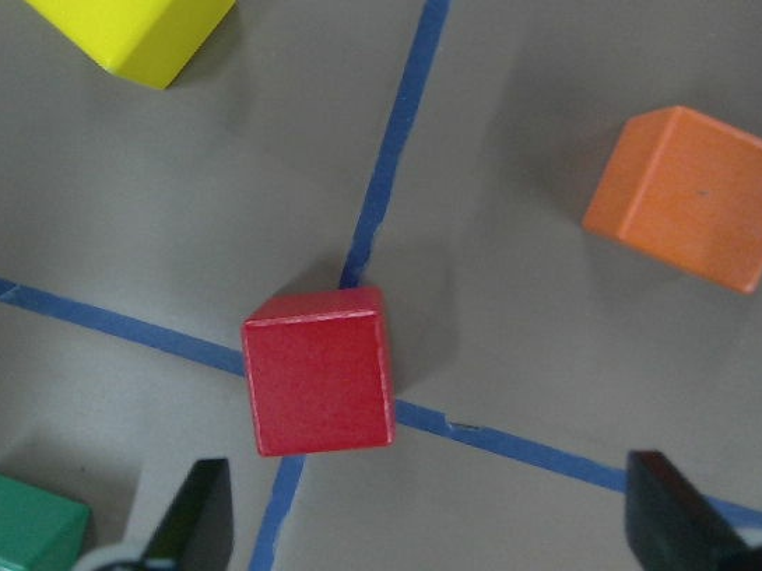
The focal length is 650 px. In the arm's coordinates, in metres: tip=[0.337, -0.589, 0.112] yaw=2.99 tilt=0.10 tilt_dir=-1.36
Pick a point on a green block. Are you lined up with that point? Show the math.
Green block: at (7, 525)
Going straight down, the gripper lands at: (415, 367)
Gap right in the image ≈ -0.163 m
Gap up in the image ≈ -0.054 m
Image right, in the arm's axes = (cos(yaw), sin(yaw)) = (cos(2.99), sin(2.99)) = (-0.989, 0.151)
Image up, in the arm's axes = (-sin(yaw), cos(yaw)) = (-0.151, -0.989)
Move = gap right × image right + gap up × image up = -0.163 × (-0.989, 0.151) + (-0.054) × (-0.151, -0.989) = (0.169, 0.029) m
Goal = tip + move = (0.337, -0.589) + (0.169, 0.029) = (0.506, -0.560) m
Distance to move = √(0.169² + 0.029²) = 0.171 m
Lined up (within 0.02 m)? 0.171 ≥ 0.02, so no
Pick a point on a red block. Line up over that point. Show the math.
Red block: at (315, 347)
Going straight down, the gripper lands at: (415, 367)
Gap right in the image ≈ -0.035 m
Gap up in the image ≈ 0.019 m
Image right, in the arm's axes = (cos(yaw), sin(yaw)) = (cos(2.99), sin(2.99)) = (-0.989, 0.151)
Image up, in the arm's axes = (-sin(yaw), cos(yaw)) = (-0.151, -0.989)
Move = gap right × image right + gap up × image up = -0.035 × (-0.989, 0.151) + 0.019 × (-0.151, -0.989) = (0.032, -0.024) m
Goal = tip + move = (0.337, -0.589) + (0.032, -0.024) = (0.369, -0.613) m
Distance to move = √(0.032² + (-0.024)²) = 0.040 m
Lined up to begin with (within 0.02 m)? 0.040 ≥ 0.02, so no
